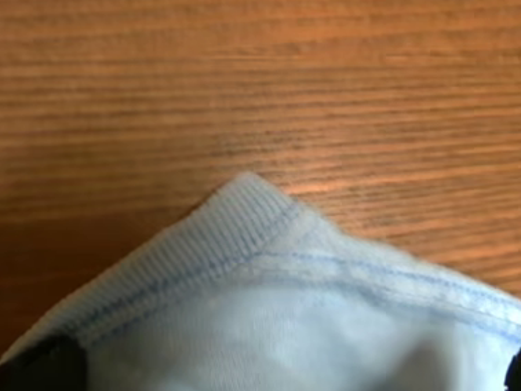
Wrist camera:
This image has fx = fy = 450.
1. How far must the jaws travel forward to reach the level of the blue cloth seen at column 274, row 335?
12 millimetres or so.
